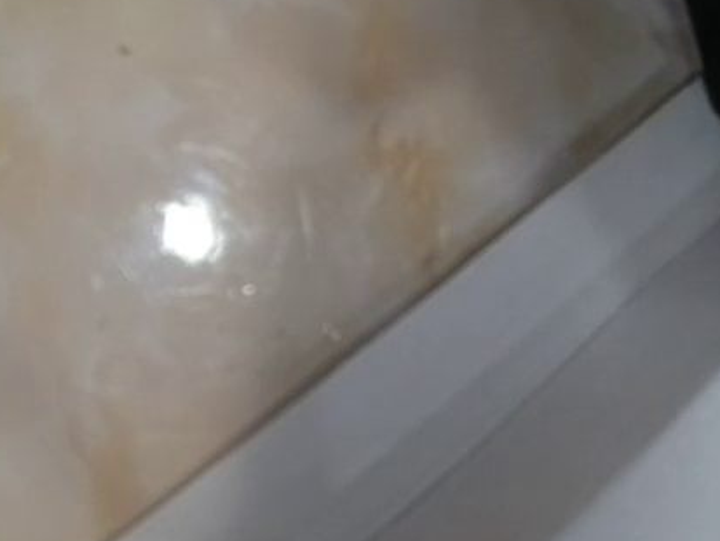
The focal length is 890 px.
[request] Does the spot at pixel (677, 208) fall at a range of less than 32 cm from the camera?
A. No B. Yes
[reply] B
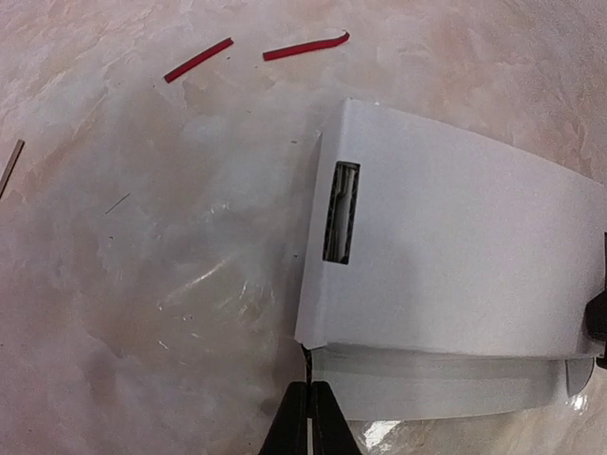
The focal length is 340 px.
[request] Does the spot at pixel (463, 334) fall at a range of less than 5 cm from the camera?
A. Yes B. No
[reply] B
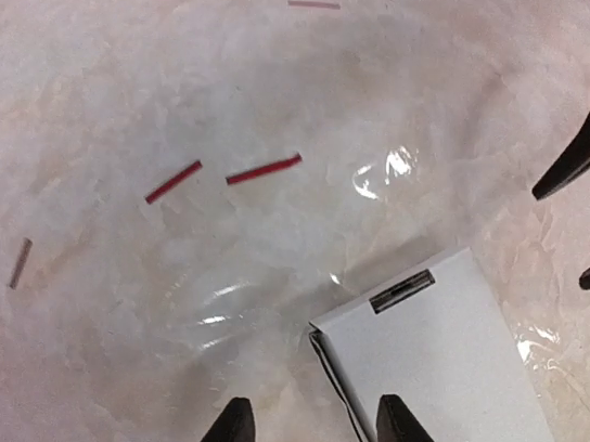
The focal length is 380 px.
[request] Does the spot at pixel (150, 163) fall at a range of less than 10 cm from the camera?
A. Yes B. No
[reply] B
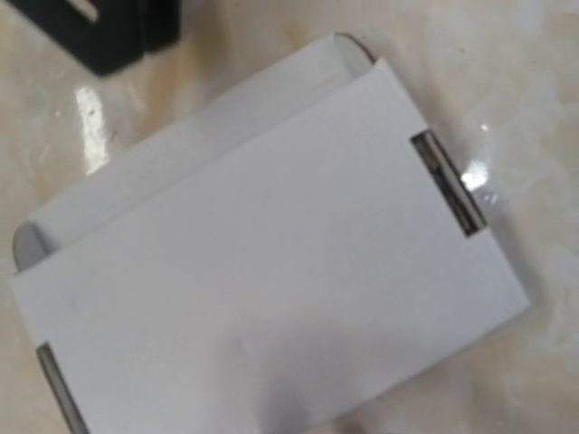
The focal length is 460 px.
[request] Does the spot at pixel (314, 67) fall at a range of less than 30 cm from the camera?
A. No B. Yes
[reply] B
